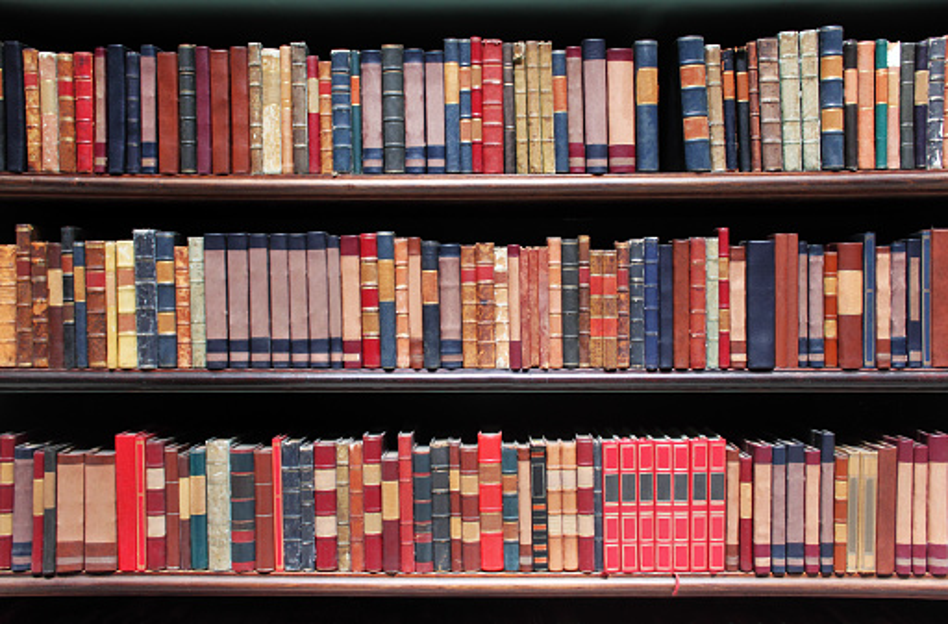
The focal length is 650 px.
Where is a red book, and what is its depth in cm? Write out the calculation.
Pixel: (406, 500)
Endpoints: (404, 432), (408, 573)
Size in the image = √((408 - 404)² + (573 - 432)²) = 141 px
Physical size ≈ 24.7 cm
Distance from the camera = focal length × physical size / size in the image = 650 × 24.7 / 141 = 113.9 cm
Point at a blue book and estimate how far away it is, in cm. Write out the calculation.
Pixel: (832, 97)
Endpoints: (830, 26), (832, 169)
Size in the image = √((832 - 830)² + (169 - 26)²) = 143 px
Physical size ≈ 24.2 cm
Distance from the camera = focal length × physical size / size in the image = 650 × 24.2 / 143 = 110.0 cm
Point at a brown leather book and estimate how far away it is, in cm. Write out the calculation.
Pixel: (769, 104)
Endpoints: (767, 37), (773, 169)
Size in the image = √((773 - 767)² + (169 - 37)²) = 132 px
Physical size ≈ 22.5 cm
Distance from the camera = focal length × physical size / size in the image = 650 × 22.5 / 132 = 110.8 cm
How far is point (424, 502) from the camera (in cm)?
114.6
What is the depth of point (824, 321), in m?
1.129
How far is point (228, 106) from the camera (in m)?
1.129
